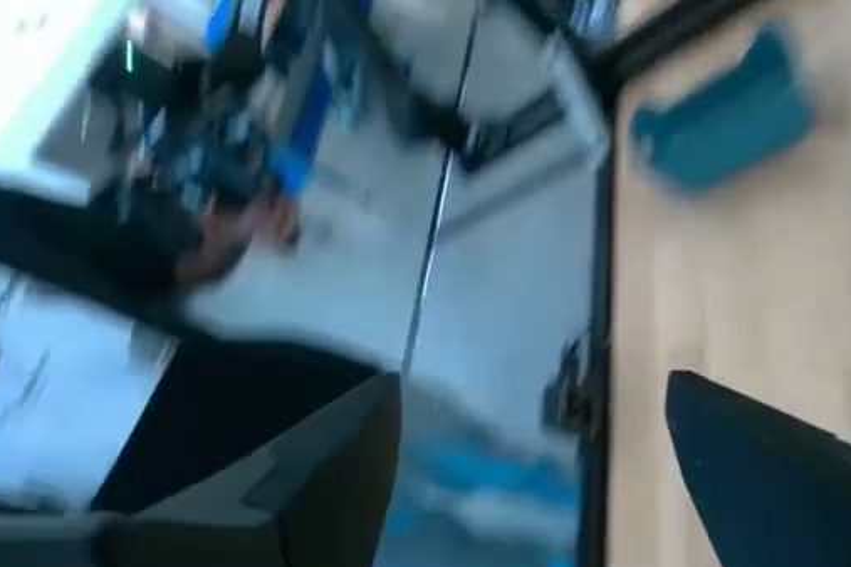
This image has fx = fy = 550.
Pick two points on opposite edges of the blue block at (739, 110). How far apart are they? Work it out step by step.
Real span ≈ 15.3 cm
Endpoints: (653, 167), (796, 73)
Span in the image = √((796 - 653)² + (167 - 73)²) = 171 px
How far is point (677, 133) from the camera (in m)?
0.54
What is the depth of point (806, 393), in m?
0.37
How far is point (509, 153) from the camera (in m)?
0.81
